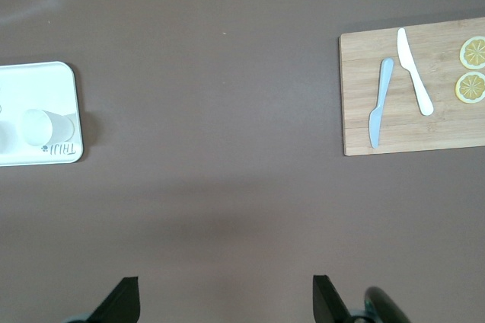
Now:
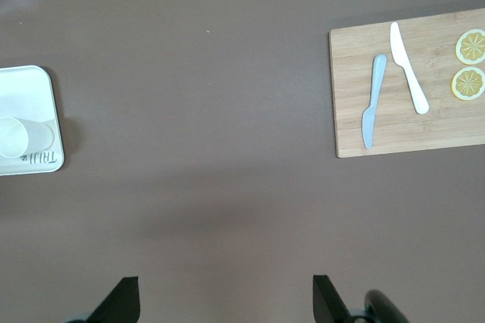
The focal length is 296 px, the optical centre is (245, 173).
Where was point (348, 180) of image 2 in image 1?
[354, 178]
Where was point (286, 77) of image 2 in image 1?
[297, 78]
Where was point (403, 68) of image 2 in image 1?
[409, 71]
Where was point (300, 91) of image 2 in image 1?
[310, 92]
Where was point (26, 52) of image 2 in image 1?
[52, 49]
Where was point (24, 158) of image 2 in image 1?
[45, 149]
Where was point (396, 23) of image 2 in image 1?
[403, 29]
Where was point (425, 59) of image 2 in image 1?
[430, 63]
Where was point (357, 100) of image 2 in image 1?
[365, 101]
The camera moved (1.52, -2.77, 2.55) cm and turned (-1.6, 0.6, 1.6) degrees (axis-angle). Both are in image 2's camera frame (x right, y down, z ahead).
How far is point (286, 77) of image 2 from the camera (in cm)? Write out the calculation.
In image 1: (297, 78)
Lens distortion: small
Corrected for the turn = (297, 78) rotated by (1.6, -0.6, -1.6) degrees = (291, 68)
Disparity in y = 68 − 77 = -9 px, too small to triangulate
Estimated depth ≈ 57.0 cm
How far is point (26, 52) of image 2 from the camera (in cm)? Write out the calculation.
In image 1: (52, 49)
Lens distortion: small
Corrected for the turn = (52, 49) rotated by (1.6, -0.6, -1.6) degrees = (42, 44)
Disparity in x = 42 − 26 = 16 px
Pixels from centre = 42 − 245 = -203 px
Depth = (focal length × move right − pixels from centre × move ahead) / disparity = (296 × 1.52 − (-203) × 2.55) / 16 = (449.92 − (-517.65)) / 16 = 967.57 / 16 = 60.5 cm
